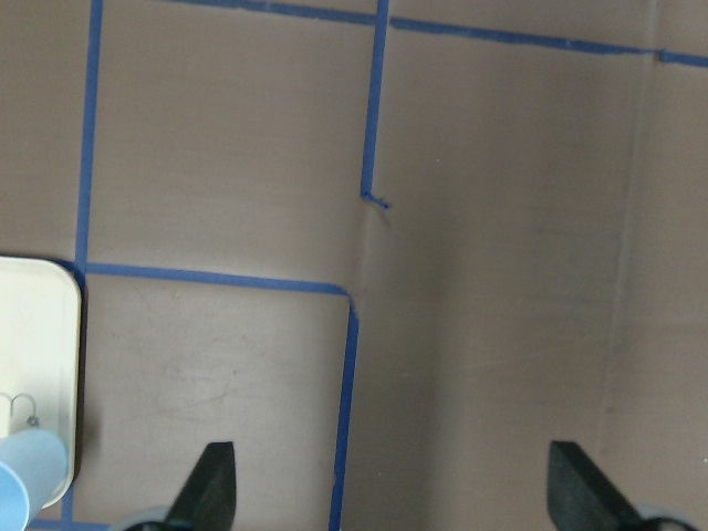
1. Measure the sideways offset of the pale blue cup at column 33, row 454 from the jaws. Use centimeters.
27.2 to the left
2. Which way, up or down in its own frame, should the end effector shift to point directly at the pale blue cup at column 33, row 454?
down
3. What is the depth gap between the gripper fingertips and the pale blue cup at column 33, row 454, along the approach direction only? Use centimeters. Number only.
23.3
